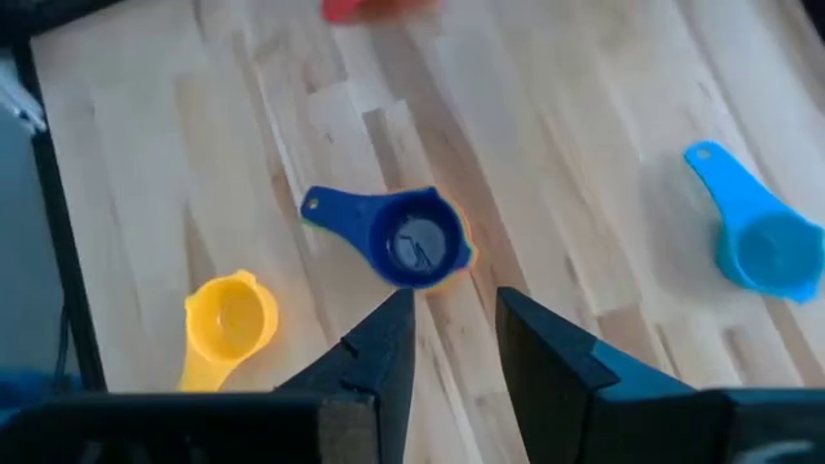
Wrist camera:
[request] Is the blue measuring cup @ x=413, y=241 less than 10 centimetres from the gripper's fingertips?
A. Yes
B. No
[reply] B
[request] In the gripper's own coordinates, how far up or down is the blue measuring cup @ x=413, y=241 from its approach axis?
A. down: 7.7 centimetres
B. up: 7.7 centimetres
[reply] A
